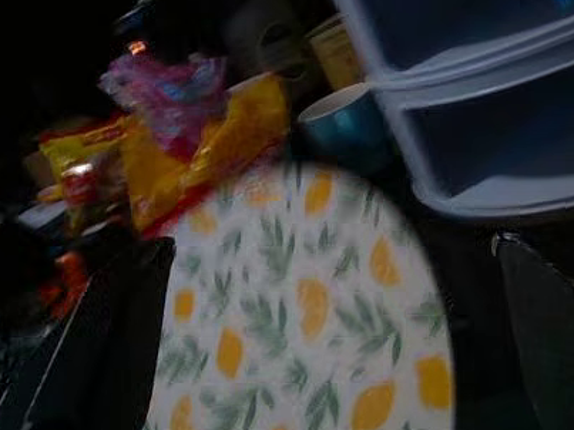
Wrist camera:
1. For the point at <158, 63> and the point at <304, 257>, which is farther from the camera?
the point at <158, 63>
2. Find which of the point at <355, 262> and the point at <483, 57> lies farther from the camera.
The point at <483, 57>, I'd say.
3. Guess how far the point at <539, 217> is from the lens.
Looks like 0.364 metres.
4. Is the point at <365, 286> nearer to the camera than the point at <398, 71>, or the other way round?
Looks like the point at <365, 286>.
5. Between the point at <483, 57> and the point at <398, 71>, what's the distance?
Approximately 0.066 metres.
